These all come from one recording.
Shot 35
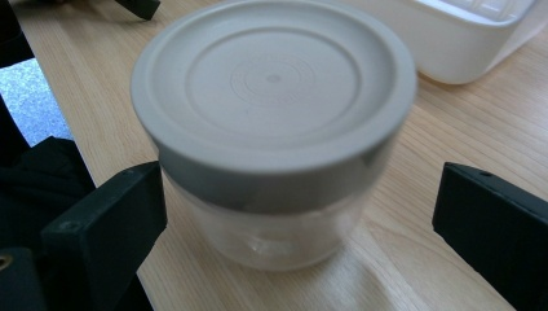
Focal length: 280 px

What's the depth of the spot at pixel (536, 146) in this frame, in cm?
16.5
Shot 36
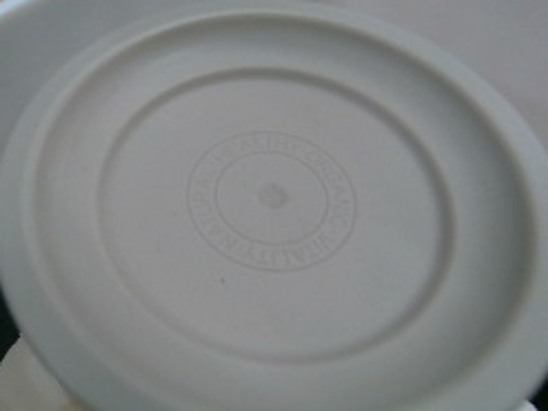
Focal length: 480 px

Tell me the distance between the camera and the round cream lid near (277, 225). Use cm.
7.0
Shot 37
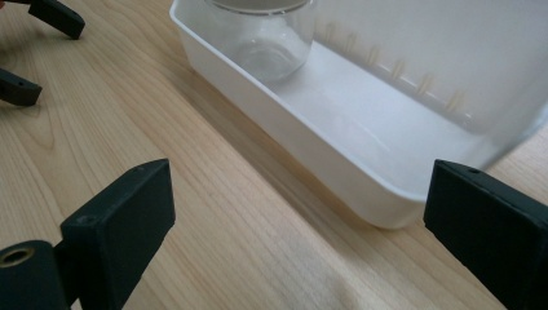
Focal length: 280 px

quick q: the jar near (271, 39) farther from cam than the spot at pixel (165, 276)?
yes
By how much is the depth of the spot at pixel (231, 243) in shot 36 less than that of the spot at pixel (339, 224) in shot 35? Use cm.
7.3
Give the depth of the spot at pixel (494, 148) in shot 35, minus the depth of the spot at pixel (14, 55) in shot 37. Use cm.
-9.3
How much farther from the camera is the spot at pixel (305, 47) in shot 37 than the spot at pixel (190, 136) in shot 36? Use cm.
13.1
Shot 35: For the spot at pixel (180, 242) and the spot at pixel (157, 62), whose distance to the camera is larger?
spot at pixel (180, 242)
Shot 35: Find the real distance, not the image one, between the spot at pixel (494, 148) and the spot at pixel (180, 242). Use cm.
18.5
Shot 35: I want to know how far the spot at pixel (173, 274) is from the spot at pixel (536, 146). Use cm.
21.3
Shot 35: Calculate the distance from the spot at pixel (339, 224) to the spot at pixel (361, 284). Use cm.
2.9
